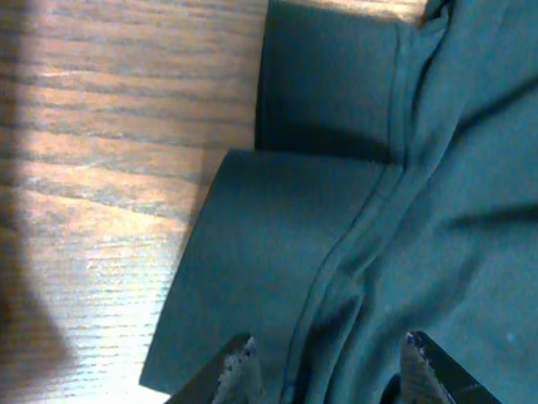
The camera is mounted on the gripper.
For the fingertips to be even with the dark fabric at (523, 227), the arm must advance 12 centimeters.
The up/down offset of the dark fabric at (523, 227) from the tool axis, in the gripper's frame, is 3 centimeters down.
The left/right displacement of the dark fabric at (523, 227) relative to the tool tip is 10 centimeters right.
